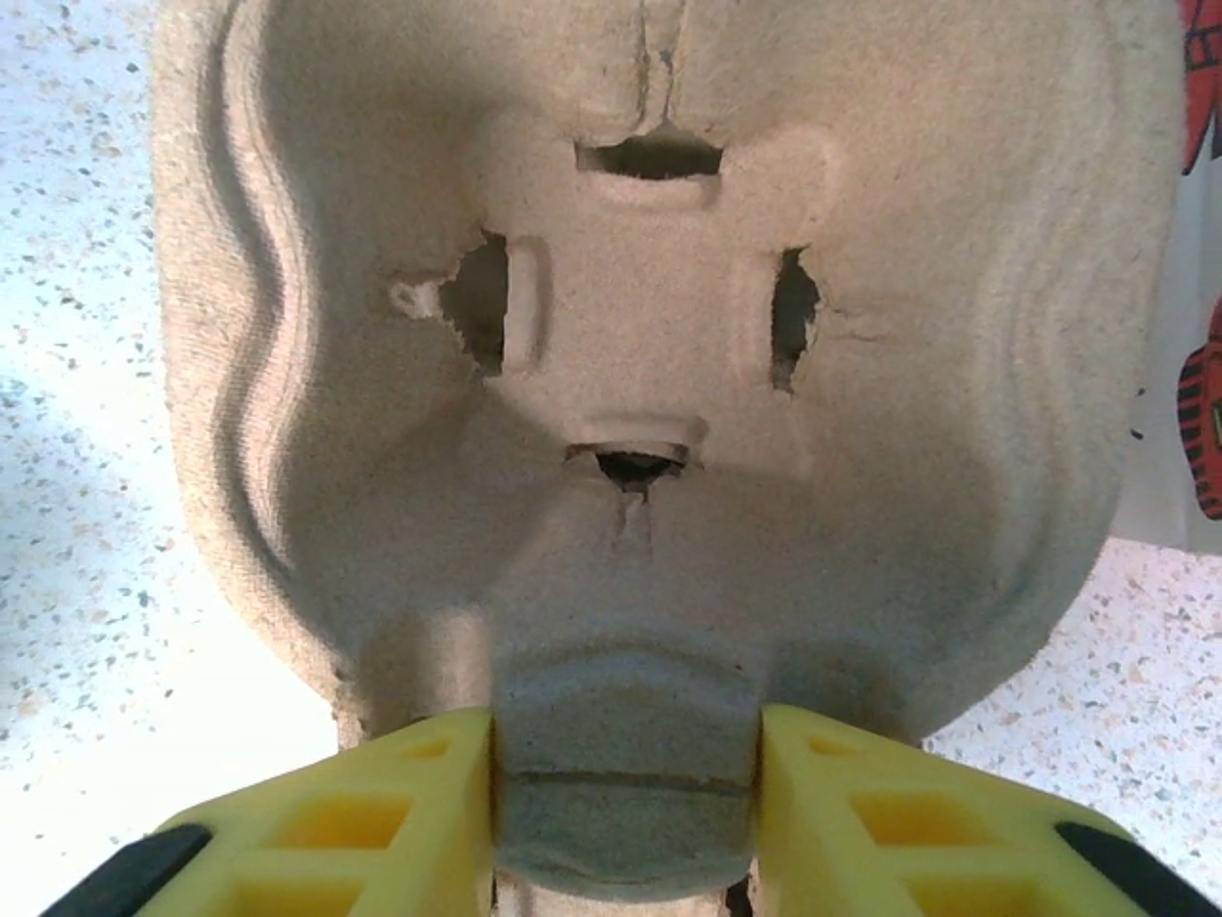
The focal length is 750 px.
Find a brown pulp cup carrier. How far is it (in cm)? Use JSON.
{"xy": [650, 325], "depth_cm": 12.2}
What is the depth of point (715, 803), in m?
0.085
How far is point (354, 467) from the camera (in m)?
0.094
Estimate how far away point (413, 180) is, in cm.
9.6
